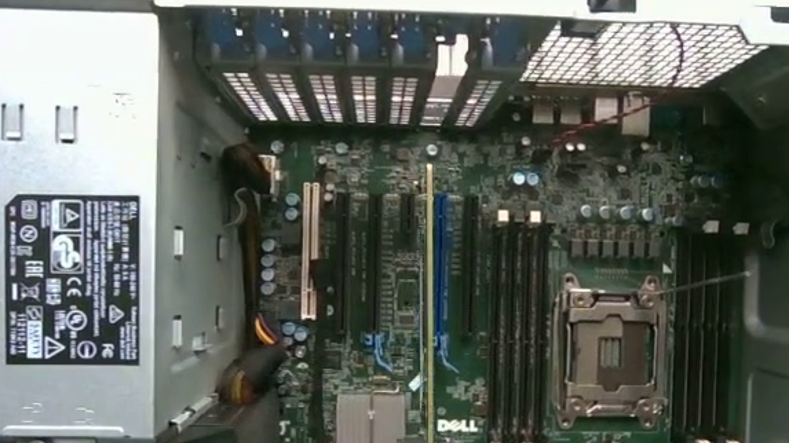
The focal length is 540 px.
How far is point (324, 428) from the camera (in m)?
0.352
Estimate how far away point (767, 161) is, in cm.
34.4
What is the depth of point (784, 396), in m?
0.328
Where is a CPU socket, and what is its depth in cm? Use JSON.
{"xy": [609, 332], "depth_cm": 35.7}
